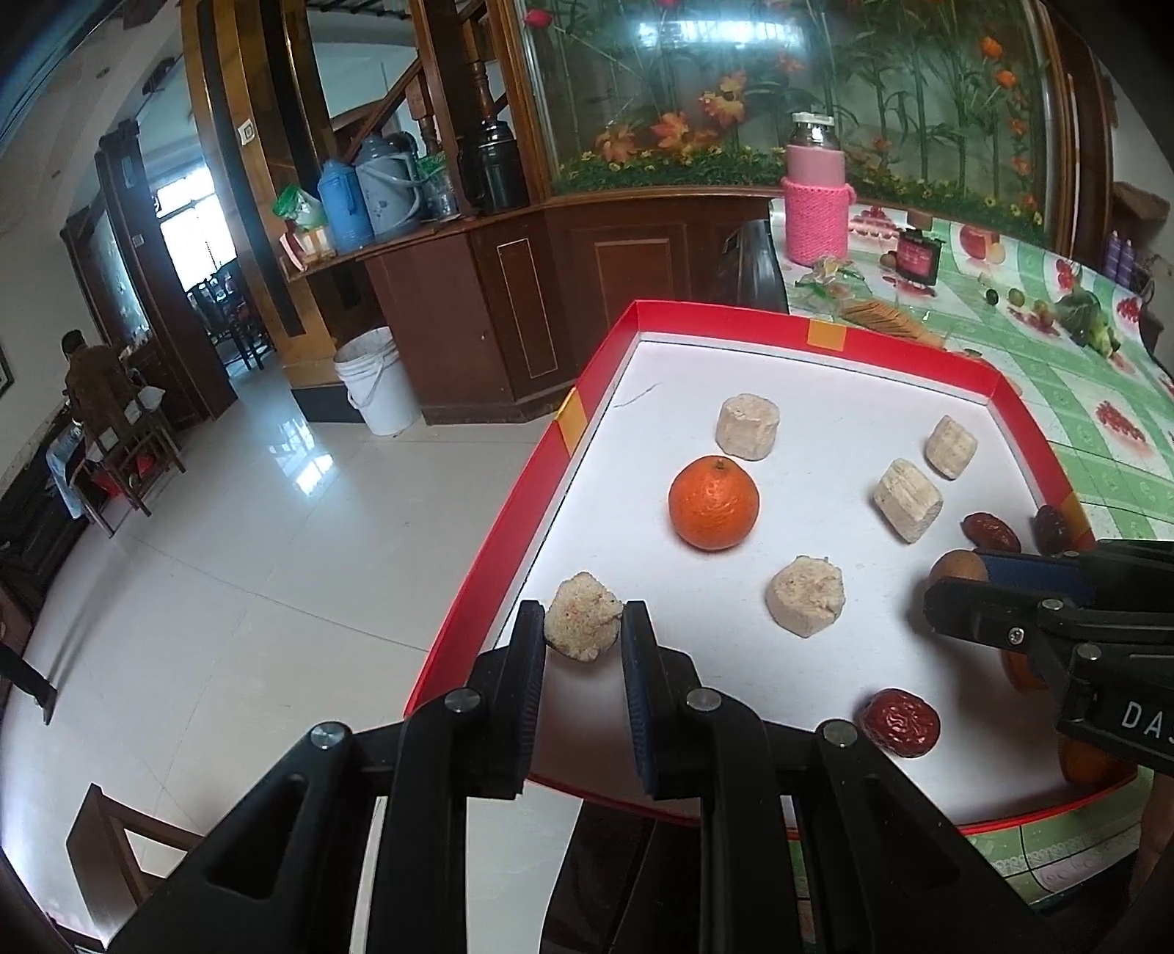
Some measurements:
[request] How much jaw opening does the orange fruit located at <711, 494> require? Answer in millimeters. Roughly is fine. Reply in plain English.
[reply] Maybe 32 mm.
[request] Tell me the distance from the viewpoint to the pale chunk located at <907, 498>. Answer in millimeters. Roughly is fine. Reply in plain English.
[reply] Roughly 140 mm from the viewpoint.
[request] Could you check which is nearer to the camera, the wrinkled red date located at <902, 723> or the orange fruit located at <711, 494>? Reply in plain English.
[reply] Going with the wrinkled red date.
